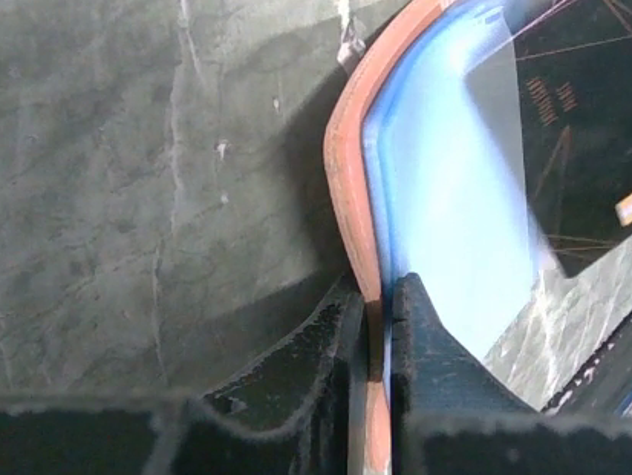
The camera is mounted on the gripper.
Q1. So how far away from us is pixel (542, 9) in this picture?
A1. about 15.0 centimetres

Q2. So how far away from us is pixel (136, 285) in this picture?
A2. about 11.5 centimetres

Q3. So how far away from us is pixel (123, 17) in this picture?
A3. about 9.8 centimetres

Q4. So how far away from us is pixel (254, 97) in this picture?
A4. about 11.8 centimetres

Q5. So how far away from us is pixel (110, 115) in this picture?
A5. about 10.2 centimetres

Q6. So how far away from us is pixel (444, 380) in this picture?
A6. about 8.5 centimetres

